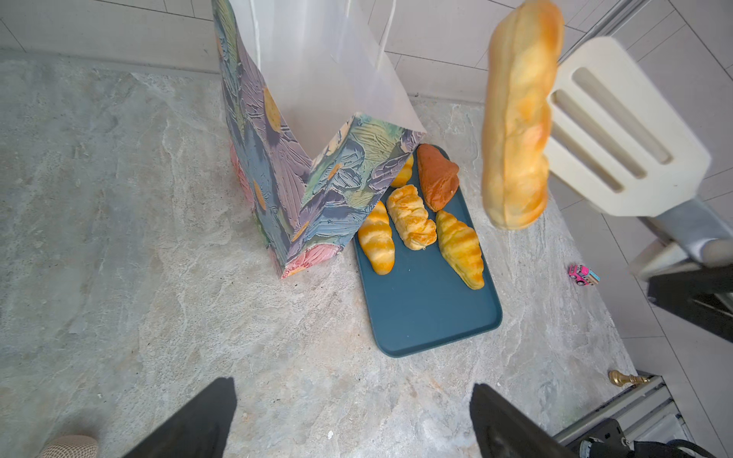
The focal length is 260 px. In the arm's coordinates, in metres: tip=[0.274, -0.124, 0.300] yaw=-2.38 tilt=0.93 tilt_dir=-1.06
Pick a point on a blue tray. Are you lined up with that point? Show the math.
Blue tray: pixel (426, 310)
Spot straight below the gripper: (281, 373)
Offset right in the image ≈ 0.233 m
Offset up in the image ≈ 0.088 m
Image right, in the arm's axes = (cos(yaw), sin(yaw)) = (cos(-2.38), sin(-2.38)) = (-0.724, -0.690)
Image up, in the arm's axes = (-sin(yaw), cos(yaw)) = (0.690, -0.724)
Move = offset right × image right + offset up × image up = 0.233 × (-0.724, -0.690) + 0.088 × (0.690, -0.724) = (-0.108, -0.224) m
Target = tip + move = (0.274, -0.124) + (-0.108, -0.224) = (0.166, -0.348) m
Distance to move = √((-0.108)² + (-0.224)²) = 0.249 m
Lined up (within 0.02 m)? 0.249 ≥ 0.02, so no
